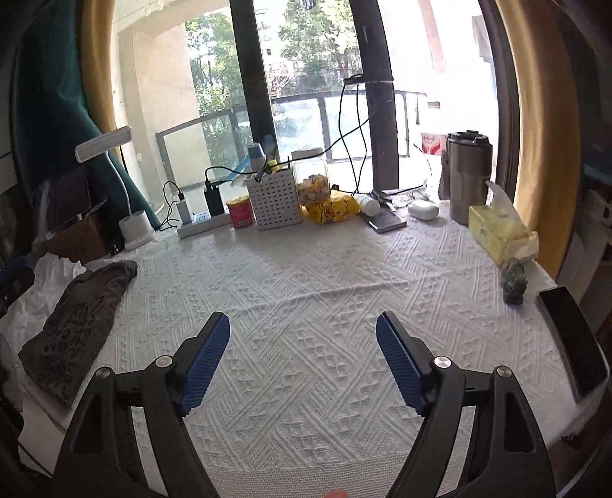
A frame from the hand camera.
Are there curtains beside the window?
Yes, there are.
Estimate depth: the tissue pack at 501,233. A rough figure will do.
about 25 cm
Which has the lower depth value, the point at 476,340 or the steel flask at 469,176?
the point at 476,340
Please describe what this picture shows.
Two black and blue gripper jaws reach over a cloth-covered table by a bright window, with a basket, a tumbler, tissues, a phone and other household items around its edges.
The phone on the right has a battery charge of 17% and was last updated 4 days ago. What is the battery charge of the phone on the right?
17%
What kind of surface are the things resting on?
They are on a table covered with a white patterned cloth.
